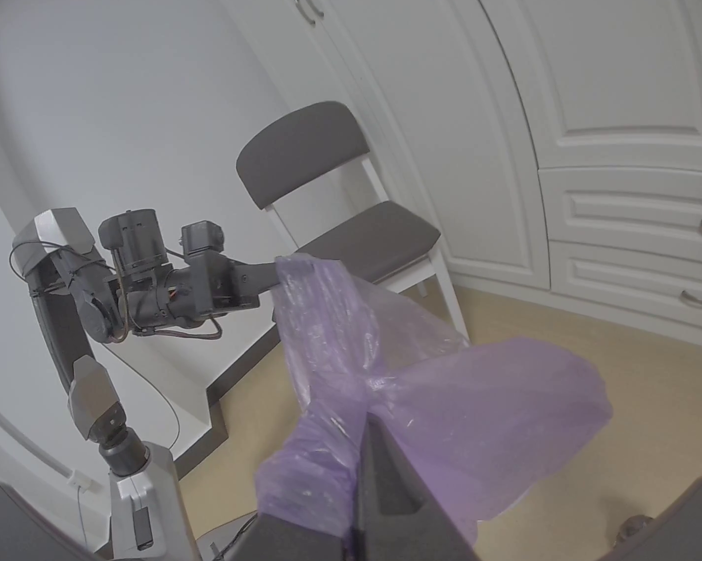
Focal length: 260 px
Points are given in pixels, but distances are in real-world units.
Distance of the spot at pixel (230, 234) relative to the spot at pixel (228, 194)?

Roughly 0.171 metres.

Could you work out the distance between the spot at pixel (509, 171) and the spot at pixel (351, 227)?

Just about 0.430 metres.

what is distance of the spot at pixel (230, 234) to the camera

Depth: 1.027 metres.

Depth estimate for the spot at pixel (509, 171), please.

Maybe 0.504 metres.

